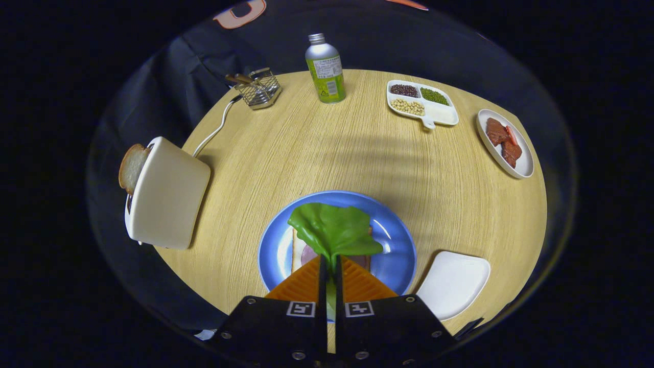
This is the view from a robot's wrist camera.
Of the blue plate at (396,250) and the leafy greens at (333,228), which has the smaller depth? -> leafy greens
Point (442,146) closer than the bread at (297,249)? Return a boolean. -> false
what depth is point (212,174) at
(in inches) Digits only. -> 12.1
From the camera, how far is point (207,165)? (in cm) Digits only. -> 29.3
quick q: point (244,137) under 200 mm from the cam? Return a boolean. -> false
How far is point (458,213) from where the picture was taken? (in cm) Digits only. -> 19.9
